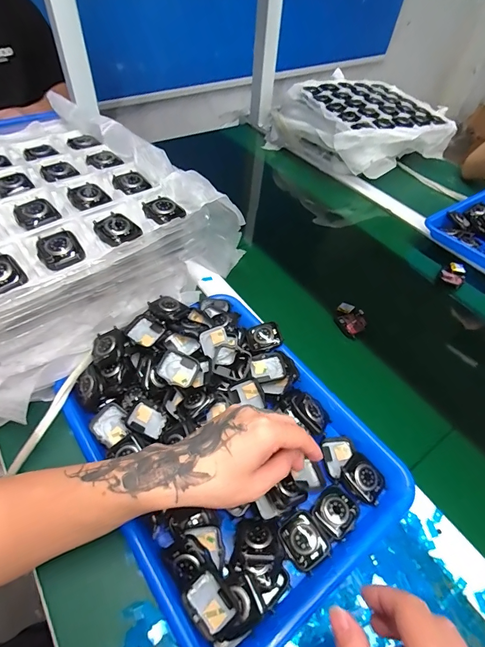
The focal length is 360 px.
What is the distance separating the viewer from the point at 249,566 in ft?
1.002

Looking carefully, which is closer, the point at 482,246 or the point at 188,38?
the point at 482,246

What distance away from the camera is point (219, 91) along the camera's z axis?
142.8cm

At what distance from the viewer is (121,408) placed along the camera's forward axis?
39.1 cm

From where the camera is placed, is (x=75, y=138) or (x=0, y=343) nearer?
(x=0, y=343)

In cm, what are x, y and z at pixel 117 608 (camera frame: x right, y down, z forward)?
(-10.4, 23.8, 30.2)

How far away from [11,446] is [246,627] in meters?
0.294

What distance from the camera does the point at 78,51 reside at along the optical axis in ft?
2.466

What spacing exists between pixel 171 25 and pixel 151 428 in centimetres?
113.9

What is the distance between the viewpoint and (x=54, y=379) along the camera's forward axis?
0.399 metres

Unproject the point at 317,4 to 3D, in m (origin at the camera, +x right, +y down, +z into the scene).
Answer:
(0.257, -1.098, 1.246)

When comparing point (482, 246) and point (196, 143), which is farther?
point (196, 143)

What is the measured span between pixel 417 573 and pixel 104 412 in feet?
1.108

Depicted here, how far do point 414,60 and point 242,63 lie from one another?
1.093 metres

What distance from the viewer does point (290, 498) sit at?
1.138ft

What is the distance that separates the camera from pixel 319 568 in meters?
0.319

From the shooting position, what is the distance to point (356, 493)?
356 millimetres

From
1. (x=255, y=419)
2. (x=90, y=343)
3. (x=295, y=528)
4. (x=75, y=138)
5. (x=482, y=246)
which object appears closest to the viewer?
(x=255, y=419)

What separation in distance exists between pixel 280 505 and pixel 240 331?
203 millimetres

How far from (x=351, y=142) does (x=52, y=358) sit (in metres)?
0.657

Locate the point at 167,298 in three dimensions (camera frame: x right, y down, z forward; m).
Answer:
(-0.094, -0.031, 0.458)

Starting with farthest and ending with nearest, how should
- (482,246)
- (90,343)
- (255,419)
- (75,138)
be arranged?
(482,246), (75,138), (90,343), (255,419)

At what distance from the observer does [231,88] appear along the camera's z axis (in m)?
1.424
